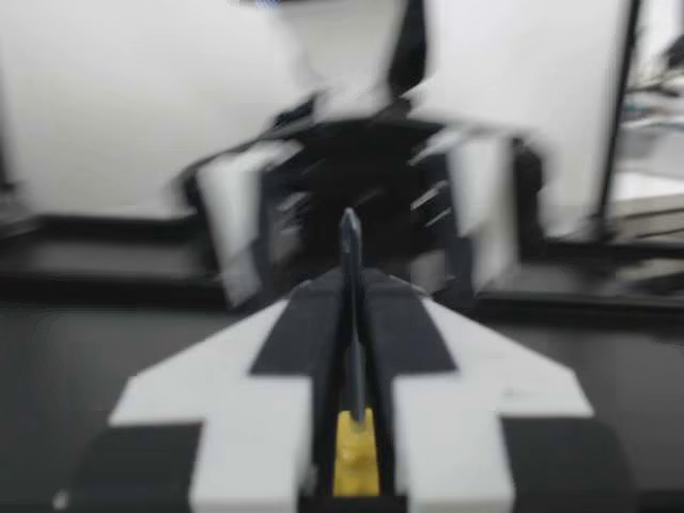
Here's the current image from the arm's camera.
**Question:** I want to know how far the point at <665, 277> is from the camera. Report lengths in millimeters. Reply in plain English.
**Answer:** Estimated at 789 millimeters.

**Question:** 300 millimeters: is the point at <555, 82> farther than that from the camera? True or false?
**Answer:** true

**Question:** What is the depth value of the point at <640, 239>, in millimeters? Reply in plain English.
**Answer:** About 858 millimeters from the camera.

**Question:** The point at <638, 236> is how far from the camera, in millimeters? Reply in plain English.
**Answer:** Around 888 millimeters.

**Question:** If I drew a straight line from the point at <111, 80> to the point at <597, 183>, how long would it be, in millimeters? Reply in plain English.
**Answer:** 609 millimeters or so.

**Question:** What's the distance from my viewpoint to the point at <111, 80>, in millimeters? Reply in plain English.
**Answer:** Roughly 831 millimeters.

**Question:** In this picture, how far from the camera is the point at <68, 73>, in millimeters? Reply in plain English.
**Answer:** Depth: 814 millimeters.

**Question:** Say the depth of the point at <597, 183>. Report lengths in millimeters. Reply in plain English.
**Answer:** Around 840 millimeters.

